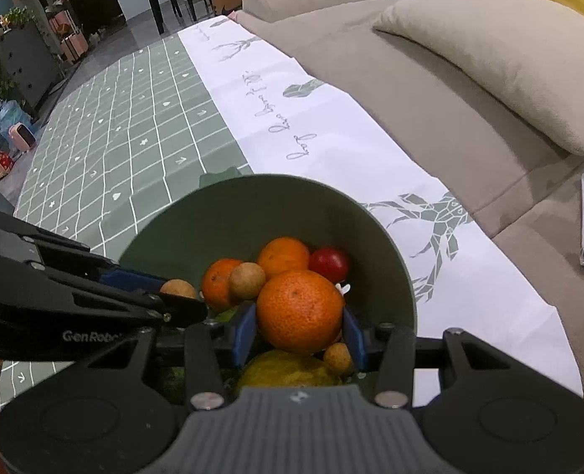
**Tell me the distance between the camera and the orange near (300, 310).**
Its depth is about 0.132 meters.

**Pixel (130, 136): how much farther than pixel (244, 212)?**
Around 0.213 meters, I think.

**Checking: how far is pixel (328, 338) from my camera right now?**
It's 0.134 meters away.

**Estimate the distance between the camera and pixel (361, 164).**
It's 0.314 meters away.

**Tell me if pixel (223, 149) is nearer to the camera than 0.2 meters.**
Nope.

**At what distance from the camera does pixel (384, 288) appear?**
It's 0.175 meters away.

